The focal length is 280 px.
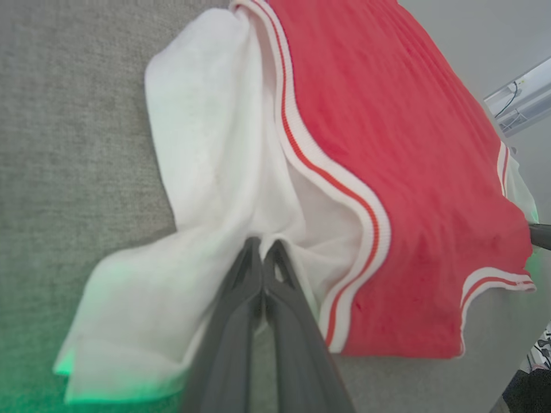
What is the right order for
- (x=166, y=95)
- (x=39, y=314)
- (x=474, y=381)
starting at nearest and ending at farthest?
(x=39, y=314) < (x=166, y=95) < (x=474, y=381)

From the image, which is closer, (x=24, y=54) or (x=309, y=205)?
(x=24, y=54)

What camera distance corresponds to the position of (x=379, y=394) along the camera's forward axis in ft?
0.40

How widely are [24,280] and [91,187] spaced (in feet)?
0.09

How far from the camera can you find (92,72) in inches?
3.32

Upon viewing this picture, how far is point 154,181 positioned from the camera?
88 mm

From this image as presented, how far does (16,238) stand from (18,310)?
0.02 m

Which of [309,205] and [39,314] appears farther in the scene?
[309,205]

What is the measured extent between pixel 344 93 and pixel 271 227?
0.347 feet

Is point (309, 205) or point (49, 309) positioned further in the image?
point (309, 205)

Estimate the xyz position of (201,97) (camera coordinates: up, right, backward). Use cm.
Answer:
(3.8, -2.6, -9.8)

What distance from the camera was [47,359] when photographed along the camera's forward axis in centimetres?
6.4

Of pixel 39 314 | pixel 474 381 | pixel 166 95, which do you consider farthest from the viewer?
pixel 474 381

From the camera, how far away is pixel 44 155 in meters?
0.07

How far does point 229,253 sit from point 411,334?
104mm

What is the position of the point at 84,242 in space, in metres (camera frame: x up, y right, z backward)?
(-0.010, -0.051, -0.074)

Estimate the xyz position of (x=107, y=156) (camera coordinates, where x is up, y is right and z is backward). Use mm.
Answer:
(15, -50, -81)

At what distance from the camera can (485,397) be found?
0.18 m

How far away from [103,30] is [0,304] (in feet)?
0.29

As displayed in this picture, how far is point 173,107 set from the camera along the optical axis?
9.2cm

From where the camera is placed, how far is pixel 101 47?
0.09 meters

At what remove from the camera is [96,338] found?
0.07 m

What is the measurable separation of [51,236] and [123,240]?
1.7cm
